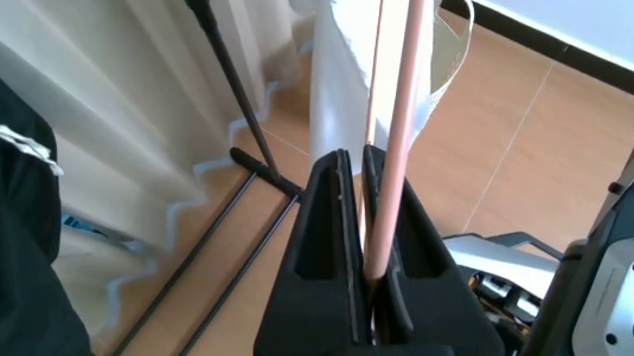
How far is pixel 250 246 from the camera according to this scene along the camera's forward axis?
4.014 feet

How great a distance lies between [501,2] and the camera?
1.355 metres

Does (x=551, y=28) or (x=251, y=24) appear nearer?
(x=251, y=24)

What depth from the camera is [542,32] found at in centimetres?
133.8

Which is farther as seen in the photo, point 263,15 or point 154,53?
point 263,15

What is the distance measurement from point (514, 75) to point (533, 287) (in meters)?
0.829

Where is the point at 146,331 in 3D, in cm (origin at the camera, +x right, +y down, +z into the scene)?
(-51.1, 46.2, 115.4)

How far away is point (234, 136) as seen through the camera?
1348 mm

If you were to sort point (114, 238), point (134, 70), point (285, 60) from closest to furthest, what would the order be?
point (134, 70)
point (114, 238)
point (285, 60)

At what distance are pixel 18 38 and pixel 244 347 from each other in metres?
0.910

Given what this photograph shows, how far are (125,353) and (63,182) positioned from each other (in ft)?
2.067

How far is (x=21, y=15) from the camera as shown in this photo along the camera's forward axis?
0.551 metres

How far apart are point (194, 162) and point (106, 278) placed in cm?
41.8

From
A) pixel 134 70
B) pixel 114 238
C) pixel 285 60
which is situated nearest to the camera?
pixel 134 70

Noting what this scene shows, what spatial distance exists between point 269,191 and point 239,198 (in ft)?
0.332

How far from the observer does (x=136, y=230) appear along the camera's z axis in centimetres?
106.8

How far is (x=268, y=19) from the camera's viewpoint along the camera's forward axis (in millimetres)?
1068

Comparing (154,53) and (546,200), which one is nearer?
(154,53)

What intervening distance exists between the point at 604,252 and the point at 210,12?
1.854 ft

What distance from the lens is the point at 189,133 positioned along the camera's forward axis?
3.545 feet

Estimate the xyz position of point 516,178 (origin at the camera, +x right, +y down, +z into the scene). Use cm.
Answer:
(65.8, 0.0, 126.0)

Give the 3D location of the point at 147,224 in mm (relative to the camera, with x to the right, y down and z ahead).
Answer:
(-491, 134, 1121)

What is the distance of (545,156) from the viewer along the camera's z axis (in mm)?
1279
